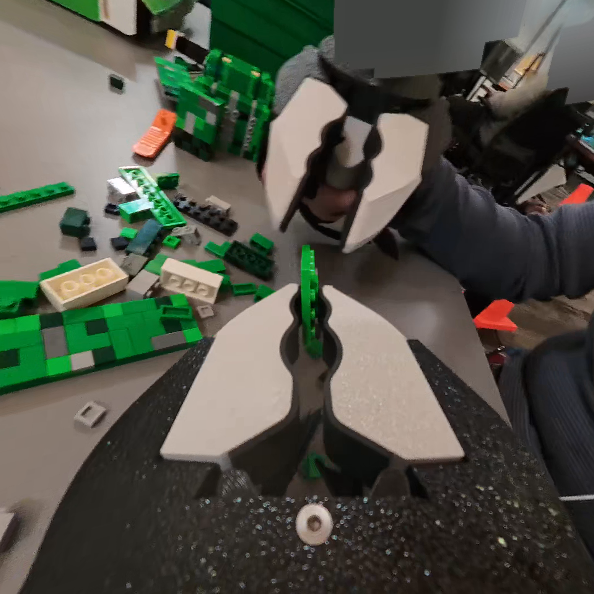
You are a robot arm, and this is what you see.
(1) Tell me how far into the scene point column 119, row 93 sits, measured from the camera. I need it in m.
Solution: 0.306
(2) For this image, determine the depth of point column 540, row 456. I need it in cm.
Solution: 25.9
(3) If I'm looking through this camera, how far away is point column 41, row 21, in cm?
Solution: 33.4
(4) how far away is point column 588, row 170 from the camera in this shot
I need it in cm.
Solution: 228.9
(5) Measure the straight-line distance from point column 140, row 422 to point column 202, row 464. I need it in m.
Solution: 0.019
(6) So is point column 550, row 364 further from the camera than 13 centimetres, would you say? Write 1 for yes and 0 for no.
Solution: 1
